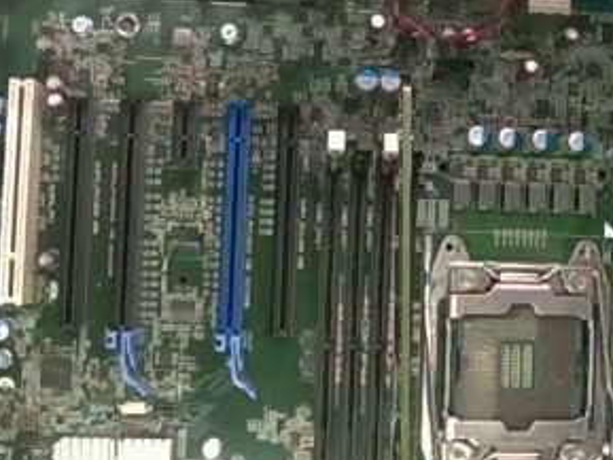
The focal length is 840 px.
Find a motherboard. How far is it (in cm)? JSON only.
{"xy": [287, 263], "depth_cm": 33.2}
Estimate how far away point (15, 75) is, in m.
0.329
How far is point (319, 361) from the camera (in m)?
0.333
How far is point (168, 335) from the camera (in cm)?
32.9
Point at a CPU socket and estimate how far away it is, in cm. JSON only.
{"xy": [518, 397], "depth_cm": 33.7}
